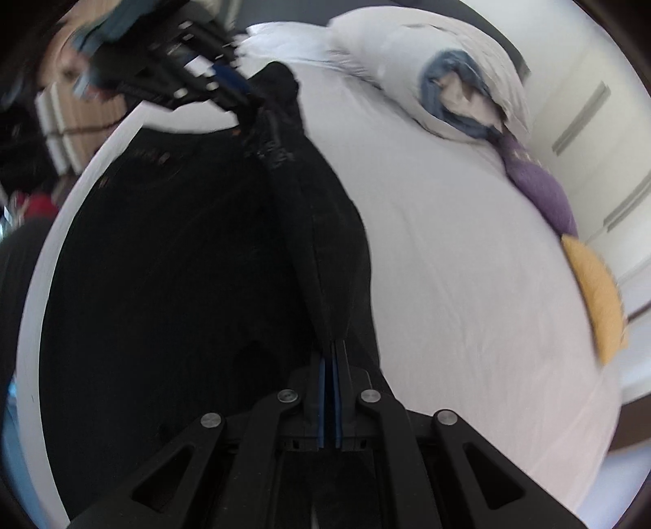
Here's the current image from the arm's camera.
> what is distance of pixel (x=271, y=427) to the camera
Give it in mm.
63
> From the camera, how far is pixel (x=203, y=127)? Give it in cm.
30.7
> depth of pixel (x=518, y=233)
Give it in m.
0.415
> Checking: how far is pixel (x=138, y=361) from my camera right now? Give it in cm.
14.3
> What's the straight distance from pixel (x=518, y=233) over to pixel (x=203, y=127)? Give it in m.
0.635
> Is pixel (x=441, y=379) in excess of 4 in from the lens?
yes
